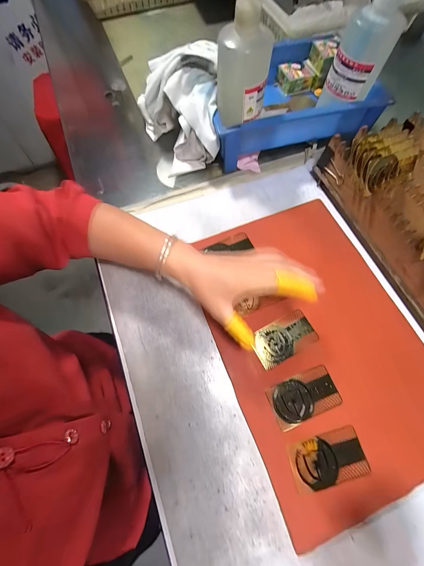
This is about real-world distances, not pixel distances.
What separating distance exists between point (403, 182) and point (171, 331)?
15.78 inches

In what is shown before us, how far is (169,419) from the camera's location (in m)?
0.287

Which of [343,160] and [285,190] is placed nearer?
[343,160]

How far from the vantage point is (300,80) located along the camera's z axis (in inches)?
18.01

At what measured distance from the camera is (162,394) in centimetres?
29.7

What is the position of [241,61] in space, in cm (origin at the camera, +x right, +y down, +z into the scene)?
(3.9, -29.6, 31.3)

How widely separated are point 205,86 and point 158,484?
0.548 m

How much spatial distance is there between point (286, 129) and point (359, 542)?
547 millimetres

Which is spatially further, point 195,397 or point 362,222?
point 362,222

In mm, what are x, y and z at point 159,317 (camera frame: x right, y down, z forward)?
(-75, 50, 335)

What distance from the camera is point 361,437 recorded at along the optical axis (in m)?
0.277

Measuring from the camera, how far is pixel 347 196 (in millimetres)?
374

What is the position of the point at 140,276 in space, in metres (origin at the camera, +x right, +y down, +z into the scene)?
(-0.109, -0.011, 0.356)

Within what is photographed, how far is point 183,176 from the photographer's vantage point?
0.435 m

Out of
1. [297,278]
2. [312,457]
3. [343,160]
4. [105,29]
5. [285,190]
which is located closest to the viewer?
[297,278]

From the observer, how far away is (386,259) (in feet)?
1.144

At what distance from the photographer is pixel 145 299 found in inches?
13.57

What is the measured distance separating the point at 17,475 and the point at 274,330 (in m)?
0.279

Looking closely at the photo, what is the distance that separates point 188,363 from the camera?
311 mm

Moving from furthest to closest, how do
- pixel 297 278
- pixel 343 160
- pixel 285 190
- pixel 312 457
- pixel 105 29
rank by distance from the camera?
pixel 105 29 > pixel 285 190 > pixel 343 160 > pixel 312 457 > pixel 297 278

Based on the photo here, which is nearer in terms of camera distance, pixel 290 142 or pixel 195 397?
pixel 195 397

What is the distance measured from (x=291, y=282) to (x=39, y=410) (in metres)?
0.251

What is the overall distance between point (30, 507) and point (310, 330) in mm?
318
